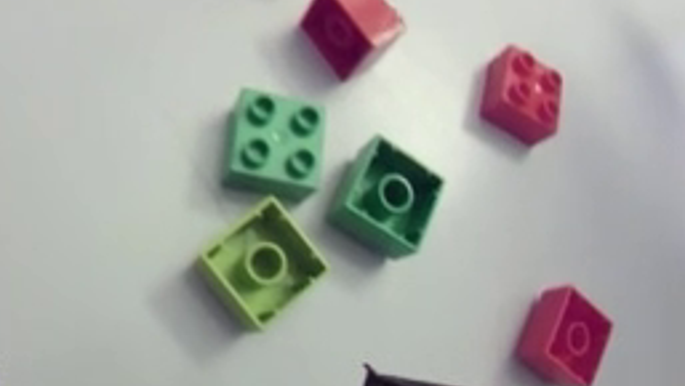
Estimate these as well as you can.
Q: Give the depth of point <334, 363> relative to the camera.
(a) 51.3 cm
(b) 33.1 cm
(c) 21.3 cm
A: (c)
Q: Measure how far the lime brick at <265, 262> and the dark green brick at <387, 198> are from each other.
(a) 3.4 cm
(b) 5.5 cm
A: (b)
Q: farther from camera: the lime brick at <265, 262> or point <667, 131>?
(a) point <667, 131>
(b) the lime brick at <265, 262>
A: (a)
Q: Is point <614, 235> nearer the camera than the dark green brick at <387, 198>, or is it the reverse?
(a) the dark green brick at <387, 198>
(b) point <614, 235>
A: (a)
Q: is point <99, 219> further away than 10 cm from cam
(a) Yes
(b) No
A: (a)
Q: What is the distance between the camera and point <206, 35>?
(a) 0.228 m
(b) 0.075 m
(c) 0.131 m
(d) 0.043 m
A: (a)
